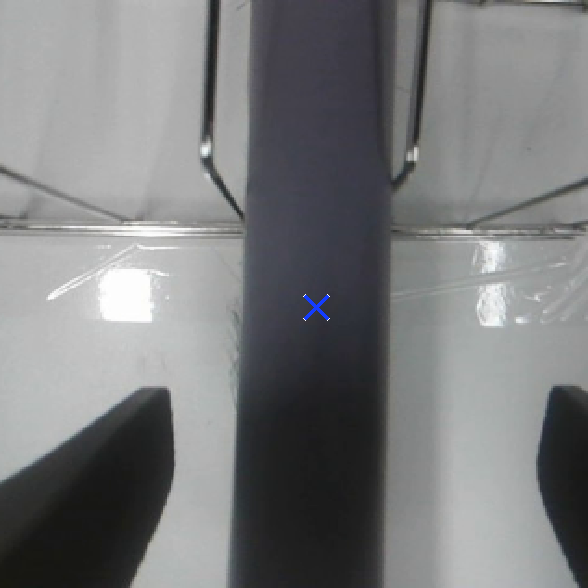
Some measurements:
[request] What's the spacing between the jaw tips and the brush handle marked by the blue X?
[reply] About 1.3 inches straight-line.
